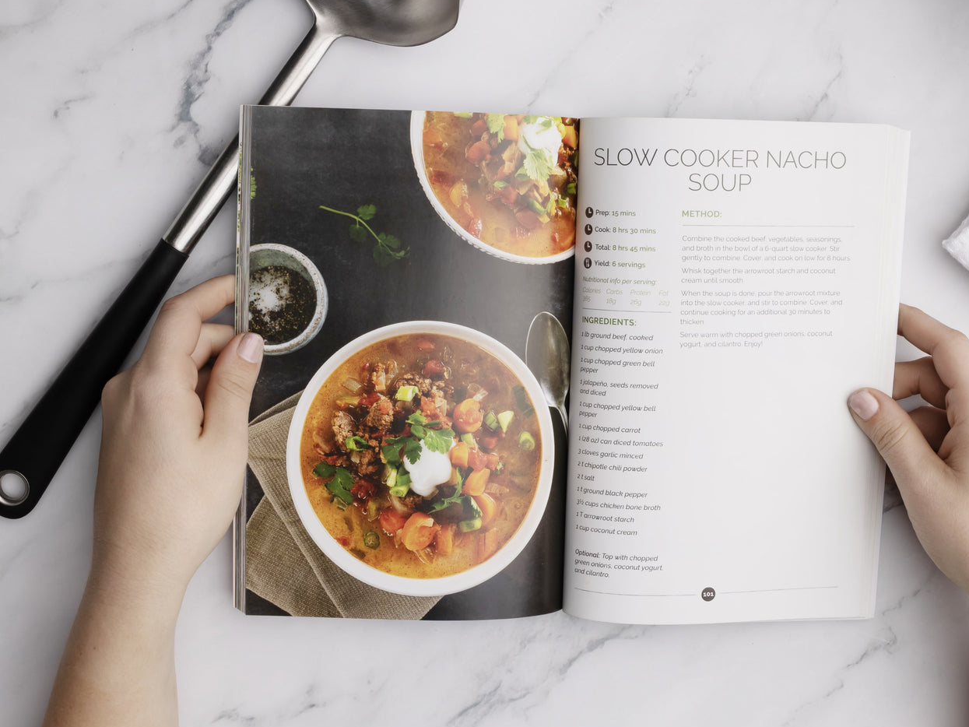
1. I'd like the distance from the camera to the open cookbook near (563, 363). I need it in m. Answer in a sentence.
The open cookbook near (563, 363) sits about 0.423 m away.
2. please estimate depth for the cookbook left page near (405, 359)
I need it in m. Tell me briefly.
0.417 m or so.
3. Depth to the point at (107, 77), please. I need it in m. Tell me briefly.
Around 0.433 m.
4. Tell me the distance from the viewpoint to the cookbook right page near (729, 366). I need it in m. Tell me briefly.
Somewhere near 0.419 m.
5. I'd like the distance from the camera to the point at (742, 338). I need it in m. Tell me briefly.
0.419 m from the camera.
